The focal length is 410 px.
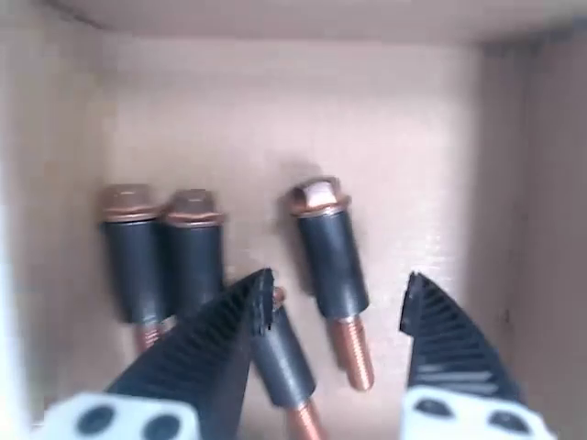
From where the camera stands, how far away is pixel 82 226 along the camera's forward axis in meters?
0.125

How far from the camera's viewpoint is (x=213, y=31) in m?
0.125

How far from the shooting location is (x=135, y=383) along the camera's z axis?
0.277ft

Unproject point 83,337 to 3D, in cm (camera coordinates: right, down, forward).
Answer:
(-6.9, 3.7, 13.2)

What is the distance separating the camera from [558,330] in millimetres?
130

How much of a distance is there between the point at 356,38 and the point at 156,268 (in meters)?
0.096

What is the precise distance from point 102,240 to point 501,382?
0.396 feet

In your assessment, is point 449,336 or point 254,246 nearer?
point 449,336

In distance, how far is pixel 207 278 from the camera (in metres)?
0.132

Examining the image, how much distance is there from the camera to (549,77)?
0.129 m

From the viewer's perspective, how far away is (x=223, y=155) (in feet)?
0.457

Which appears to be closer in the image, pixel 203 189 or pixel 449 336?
pixel 449 336

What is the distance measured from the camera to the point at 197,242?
0.129 metres

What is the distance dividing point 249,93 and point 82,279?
3.10 inches

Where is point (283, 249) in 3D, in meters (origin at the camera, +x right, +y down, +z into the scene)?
(-0.006, 0.011, 0.146)

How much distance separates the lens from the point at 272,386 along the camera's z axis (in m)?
0.144

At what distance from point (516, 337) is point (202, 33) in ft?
0.489

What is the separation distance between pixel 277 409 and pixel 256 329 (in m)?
0.059

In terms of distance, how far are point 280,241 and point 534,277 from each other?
8.6 cm

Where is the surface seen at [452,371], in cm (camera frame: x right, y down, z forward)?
(3.2, 3.2, 8.7)
